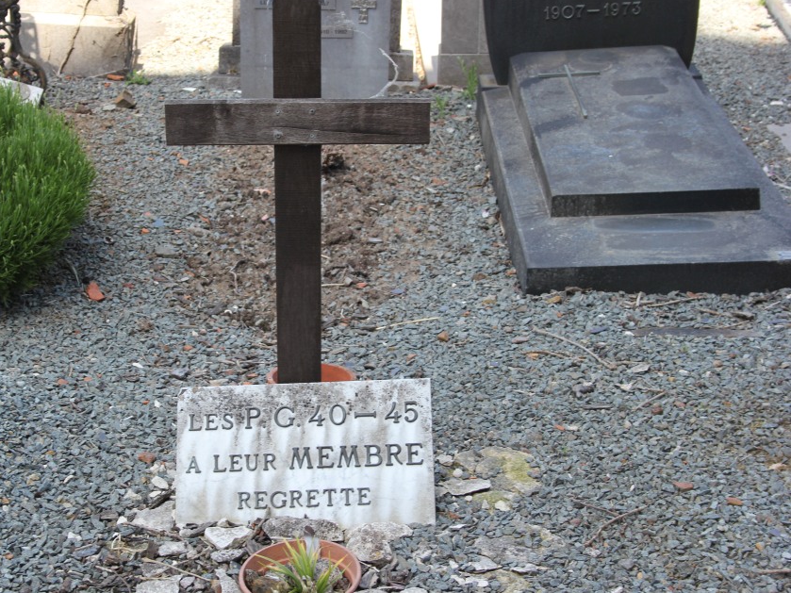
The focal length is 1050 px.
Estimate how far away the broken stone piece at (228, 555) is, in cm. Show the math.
Edge pixels: (210, 557), (246, 554)
Physical size ≈ 9.7 cm
Size in the image = √((246 − 210)² + (557 − 554)²) = 36 px
Distance from the camera = focal length × physical size / size in the image = 1050 × 9.7 / 36 = 282.9 cm
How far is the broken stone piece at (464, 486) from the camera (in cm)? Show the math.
Edge pixels: (442, 487), (491, 486)
Physical size ≈ 14.5 cm
Size in the image = √((491 − 442)² + (487 − 486)²) = 49 px
Distance from the camera = focal length × physical size / size in the image = 1050 × 14.5 / 49 = 310.7 cm
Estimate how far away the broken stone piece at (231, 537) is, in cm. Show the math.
Edge pixels: (203, 534), (252, 534)
Physical size ≈ 13.3 cm
Size in the image = 252 − 203 = 49 px
Distance from the camera = focal length × physical size / size in the image = 1050 × 13.3 / 49 = 285.0 cm
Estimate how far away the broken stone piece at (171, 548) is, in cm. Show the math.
Edge pixels: (157, 549), (189, 547)
Physical size ≈ 8.7 cm
Size in the image = √((189 − 157)² + (549 − 547)²) = 32 px
Distance from the camera = focal length × physical size / size in the image = 1050 × 8.7 / 32 = 285.5 cm
